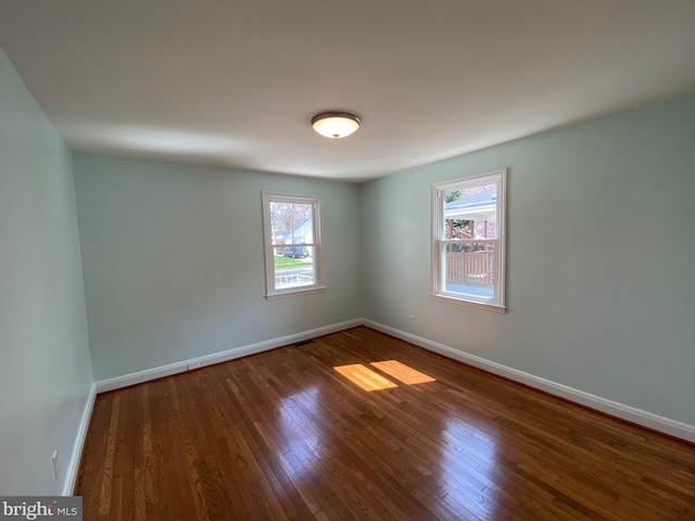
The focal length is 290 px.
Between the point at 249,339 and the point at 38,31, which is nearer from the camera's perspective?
the point at 38,31

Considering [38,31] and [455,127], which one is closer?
[38,31]

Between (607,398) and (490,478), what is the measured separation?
55.5 inches

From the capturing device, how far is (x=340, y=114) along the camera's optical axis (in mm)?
2039

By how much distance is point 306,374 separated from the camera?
3189 millimetres

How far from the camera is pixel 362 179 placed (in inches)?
174

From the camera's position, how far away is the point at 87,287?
2.79m

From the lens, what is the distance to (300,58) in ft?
4.76

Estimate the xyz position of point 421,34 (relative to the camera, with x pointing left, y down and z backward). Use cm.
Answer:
(-33, -102, -130)

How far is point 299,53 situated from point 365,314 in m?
4.03

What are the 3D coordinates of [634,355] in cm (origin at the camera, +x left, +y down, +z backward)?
(-222, 74, -221)

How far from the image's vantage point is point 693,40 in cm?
137

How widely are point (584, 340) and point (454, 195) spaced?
193 centimetres

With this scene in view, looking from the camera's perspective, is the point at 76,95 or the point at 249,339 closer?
the point at 76,95

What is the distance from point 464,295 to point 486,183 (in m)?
1.28

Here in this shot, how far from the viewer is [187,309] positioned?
3.32m

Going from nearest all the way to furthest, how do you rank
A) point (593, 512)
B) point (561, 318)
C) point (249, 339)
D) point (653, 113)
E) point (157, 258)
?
point (593, 512) < point (653, 113) < point (561, 318) < point (157, 258) < point (249, 339)

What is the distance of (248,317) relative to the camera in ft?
12.3

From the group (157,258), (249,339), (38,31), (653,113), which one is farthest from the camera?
(249,339)

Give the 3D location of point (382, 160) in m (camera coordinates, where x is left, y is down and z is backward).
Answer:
(-0.42, -1.18, -3.38)

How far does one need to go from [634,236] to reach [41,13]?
359cm

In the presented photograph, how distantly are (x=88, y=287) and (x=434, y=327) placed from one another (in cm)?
380

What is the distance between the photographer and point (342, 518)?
5.05ft
